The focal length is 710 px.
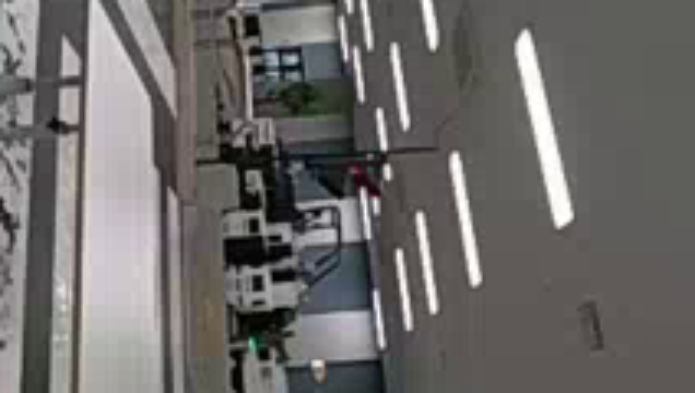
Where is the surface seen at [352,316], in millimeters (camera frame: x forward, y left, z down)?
(11351, -18, 1817)

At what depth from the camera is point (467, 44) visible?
6.08m

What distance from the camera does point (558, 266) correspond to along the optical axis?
466.8 centimetres

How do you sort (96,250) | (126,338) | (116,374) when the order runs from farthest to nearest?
(126,338), (116,374), (96,250)

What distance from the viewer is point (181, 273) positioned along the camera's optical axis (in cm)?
635.3

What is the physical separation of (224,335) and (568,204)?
3.98 meters

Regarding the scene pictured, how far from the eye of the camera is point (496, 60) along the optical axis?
5.40m

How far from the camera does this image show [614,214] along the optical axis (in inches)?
151.30

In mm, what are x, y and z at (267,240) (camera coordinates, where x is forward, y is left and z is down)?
(8867, 1022, 536)

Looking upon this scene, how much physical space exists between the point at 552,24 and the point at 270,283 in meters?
5.46

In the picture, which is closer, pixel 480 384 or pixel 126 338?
pixel 126 338

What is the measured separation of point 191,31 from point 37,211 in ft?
14.33

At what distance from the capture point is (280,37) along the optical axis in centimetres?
987.6

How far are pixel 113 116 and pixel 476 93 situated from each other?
190.02 inches

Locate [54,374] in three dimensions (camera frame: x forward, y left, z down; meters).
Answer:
(3.013, 1.267, 0.772)

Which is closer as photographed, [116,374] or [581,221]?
[116,374]

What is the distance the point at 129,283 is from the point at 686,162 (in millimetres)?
2471

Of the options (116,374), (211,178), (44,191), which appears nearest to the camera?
(116,374)

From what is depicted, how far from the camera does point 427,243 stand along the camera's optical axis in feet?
27.31

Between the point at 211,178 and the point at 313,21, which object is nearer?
the point at 211,178

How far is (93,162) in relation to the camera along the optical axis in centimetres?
129.9

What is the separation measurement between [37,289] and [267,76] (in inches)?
293.19

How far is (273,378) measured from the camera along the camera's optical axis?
28.437 ft
